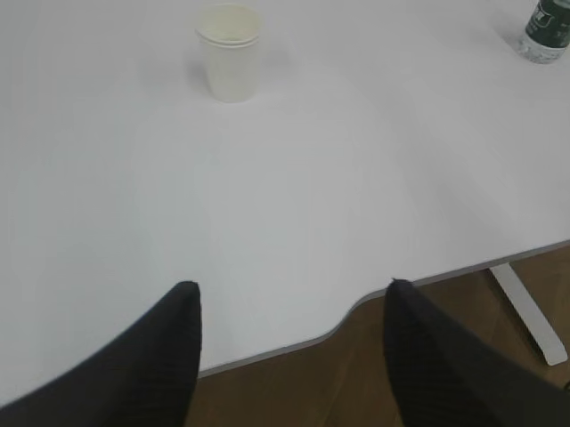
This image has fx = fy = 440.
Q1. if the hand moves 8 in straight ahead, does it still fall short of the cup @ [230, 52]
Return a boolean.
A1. True

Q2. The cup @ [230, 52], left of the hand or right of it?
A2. Left.

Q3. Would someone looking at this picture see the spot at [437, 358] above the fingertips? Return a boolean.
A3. False.

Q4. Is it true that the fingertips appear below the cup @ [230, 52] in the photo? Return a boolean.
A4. True.

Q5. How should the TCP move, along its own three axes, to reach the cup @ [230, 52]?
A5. Left 2.4 in, up 2.0 in, forward 14.7 in.

